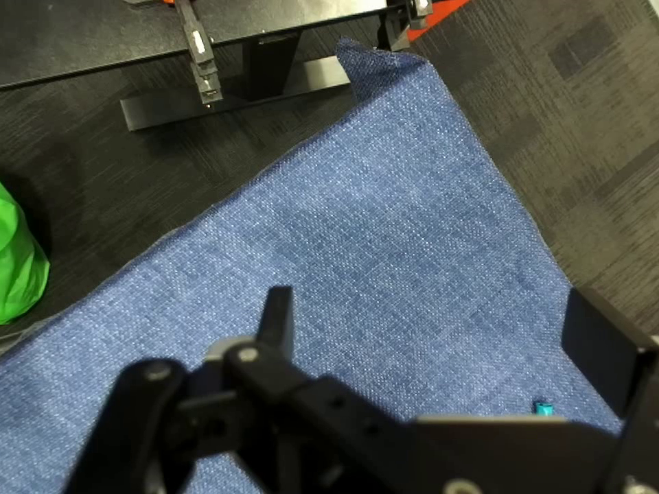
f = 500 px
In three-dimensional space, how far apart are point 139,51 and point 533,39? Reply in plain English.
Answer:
The 3D distance between point 139,51 and point 533,39 comes to 108.4cm.
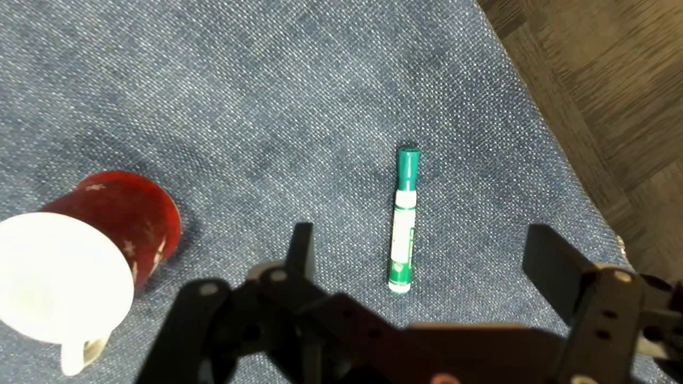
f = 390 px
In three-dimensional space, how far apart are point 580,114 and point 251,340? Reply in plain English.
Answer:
The 3D distance between point 580,114 and point 251,340 comes to 117.1cm.
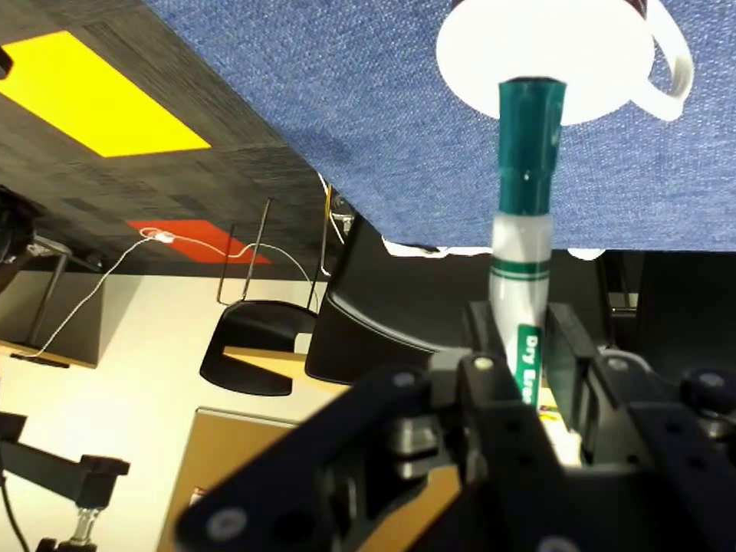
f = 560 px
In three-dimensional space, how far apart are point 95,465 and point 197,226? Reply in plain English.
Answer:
The 3D distance between point 95,465 and point 197,226 comes to 277.9cm.
